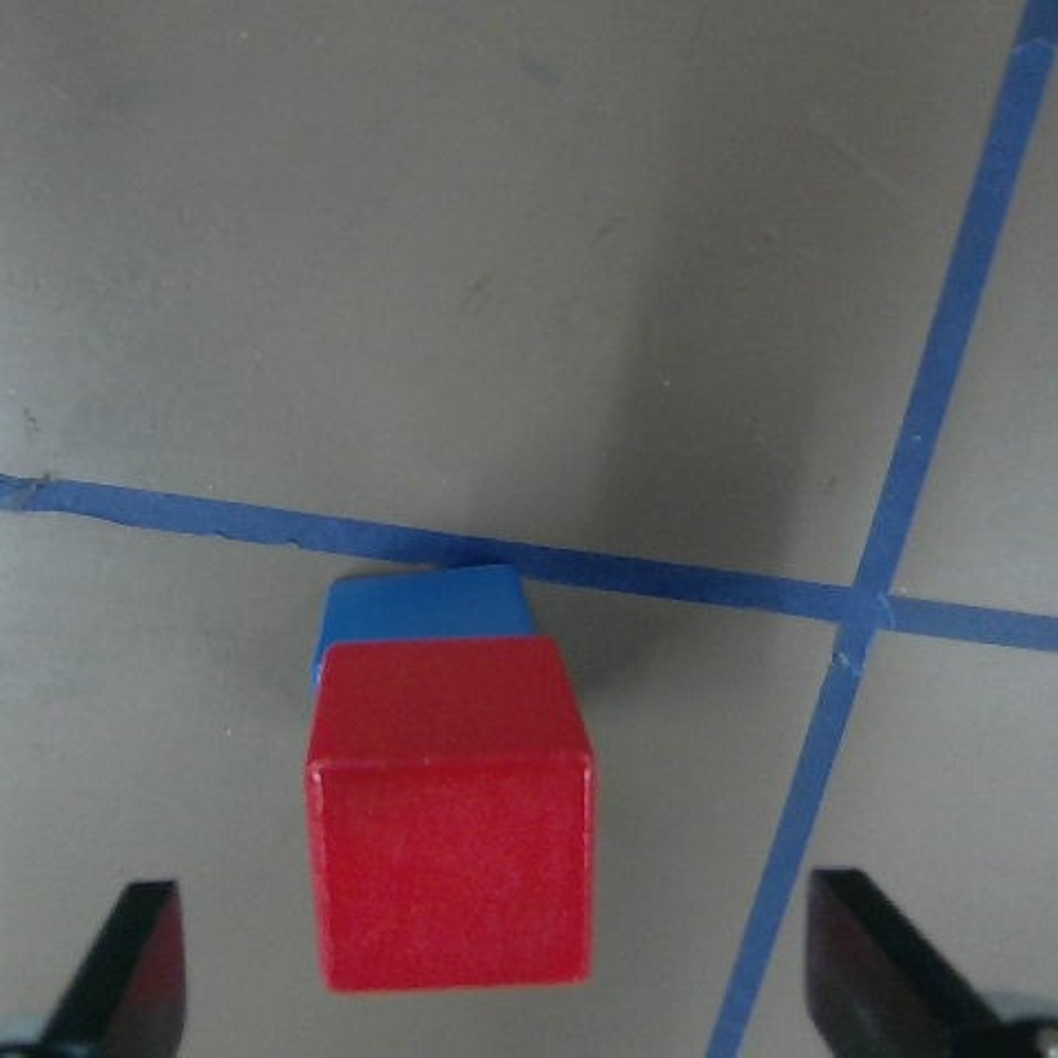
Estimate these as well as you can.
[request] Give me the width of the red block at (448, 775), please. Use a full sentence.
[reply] The estimated width of the red block at (448, 775) is 4.8 cm.
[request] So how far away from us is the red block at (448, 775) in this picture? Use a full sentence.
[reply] The camera is separated from the red block at (448, 775) by 17.4 cm.
